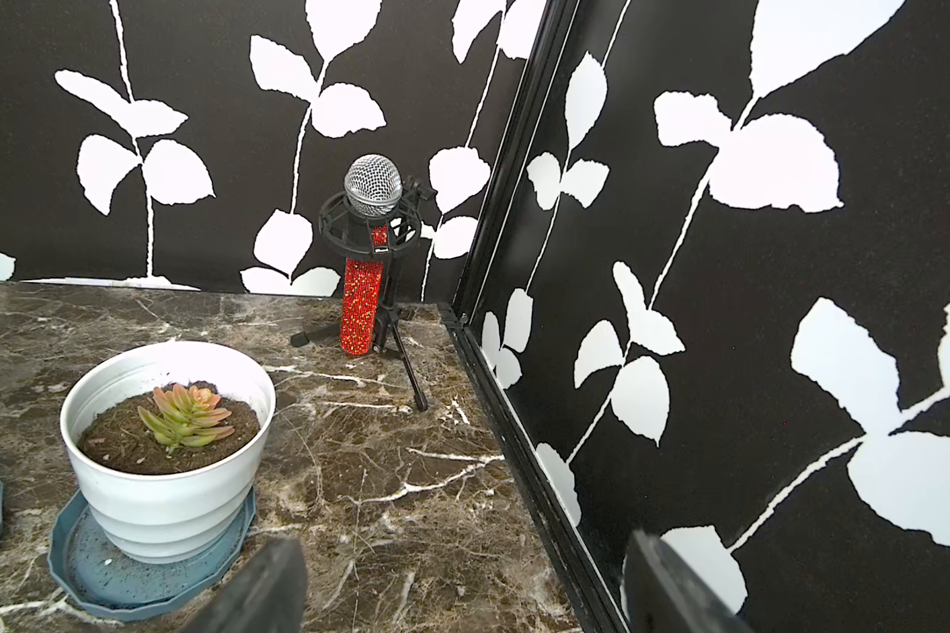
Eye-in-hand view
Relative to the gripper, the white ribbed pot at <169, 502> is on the left.
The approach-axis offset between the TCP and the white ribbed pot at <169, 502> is 140 mm.
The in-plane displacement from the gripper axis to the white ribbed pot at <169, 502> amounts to 187 mm left and 151 mm down.
